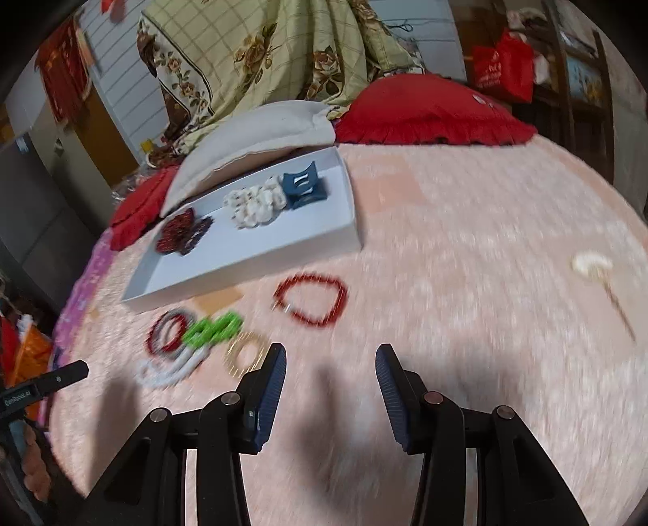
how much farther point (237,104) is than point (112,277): 313 mm
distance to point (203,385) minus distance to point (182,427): 120 mm
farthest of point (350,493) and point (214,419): Point (350,493)
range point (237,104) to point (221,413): 1060 mm
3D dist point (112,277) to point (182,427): 587 mm
